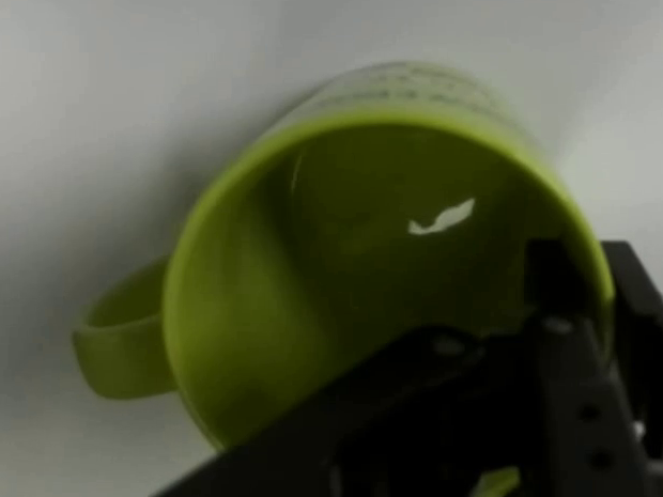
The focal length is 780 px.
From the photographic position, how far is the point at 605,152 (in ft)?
0.733

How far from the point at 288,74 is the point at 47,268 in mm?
100

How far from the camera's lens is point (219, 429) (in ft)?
0.529

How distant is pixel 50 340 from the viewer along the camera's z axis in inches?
10.74

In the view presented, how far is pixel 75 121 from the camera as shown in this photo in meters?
0.245

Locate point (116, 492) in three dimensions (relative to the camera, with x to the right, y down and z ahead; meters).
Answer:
(-0.073, 0.084, 0.291)

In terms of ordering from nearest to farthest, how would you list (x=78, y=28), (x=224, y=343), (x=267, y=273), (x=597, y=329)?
(x=597, y=329) < (x=224, y=343) < (x=267, y=273) < (x=78, y=28)

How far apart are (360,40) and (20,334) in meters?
0.147

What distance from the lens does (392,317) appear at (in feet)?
0.739

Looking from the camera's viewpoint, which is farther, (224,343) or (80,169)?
(80,169)

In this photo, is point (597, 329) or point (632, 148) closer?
point (597, 329)

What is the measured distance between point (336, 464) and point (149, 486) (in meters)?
0.208

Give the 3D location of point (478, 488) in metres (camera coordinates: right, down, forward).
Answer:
(0.025, 0.041, 0.135)

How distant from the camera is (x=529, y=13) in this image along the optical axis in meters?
0.214

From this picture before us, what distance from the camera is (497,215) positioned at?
227mm

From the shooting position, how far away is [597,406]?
97mm

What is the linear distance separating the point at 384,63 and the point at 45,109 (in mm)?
102

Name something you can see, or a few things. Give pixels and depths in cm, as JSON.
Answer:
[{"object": "mug", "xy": [353, 261], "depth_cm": 23.7}]
